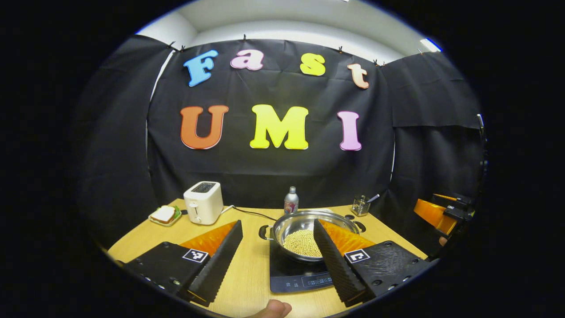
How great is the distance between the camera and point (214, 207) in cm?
46.9

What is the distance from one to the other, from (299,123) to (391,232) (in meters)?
0.750

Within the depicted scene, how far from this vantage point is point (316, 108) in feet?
2.514

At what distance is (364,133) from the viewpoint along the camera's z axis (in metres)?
0.821

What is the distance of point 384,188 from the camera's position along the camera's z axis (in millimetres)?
832

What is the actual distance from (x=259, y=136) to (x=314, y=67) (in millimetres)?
628

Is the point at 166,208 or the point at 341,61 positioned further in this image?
the point at 341,61

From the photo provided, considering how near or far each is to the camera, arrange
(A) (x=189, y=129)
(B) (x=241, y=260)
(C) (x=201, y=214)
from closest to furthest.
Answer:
1. (B) (x=241, y=260)
2. (C) (x=201, y=214)
3. (A) (x=189, y=129)

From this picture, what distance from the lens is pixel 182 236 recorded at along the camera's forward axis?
300 millimetres

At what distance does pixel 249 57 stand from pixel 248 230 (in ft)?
3.423

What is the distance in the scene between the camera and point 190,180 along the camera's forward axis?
693mm

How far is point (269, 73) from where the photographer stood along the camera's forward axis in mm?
706

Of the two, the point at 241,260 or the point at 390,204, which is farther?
the point at 390,204

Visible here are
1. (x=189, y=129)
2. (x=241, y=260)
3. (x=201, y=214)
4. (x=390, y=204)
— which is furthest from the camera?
(x=390, y=204)

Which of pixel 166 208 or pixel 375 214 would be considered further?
pixel 375 214

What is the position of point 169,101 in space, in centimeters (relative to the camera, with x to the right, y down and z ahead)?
(-70.1, -41.0, 59.8)

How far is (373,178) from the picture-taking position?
851 mm

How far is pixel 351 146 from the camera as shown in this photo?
2.683ft

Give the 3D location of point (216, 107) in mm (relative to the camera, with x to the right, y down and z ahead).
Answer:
(-369, -331, 688)

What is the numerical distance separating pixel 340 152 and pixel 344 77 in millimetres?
587

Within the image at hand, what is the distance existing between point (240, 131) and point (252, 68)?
46.2 cm

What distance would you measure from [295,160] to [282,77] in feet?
1.858

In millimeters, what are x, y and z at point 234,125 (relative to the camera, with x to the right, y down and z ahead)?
(-260, -211, 725)
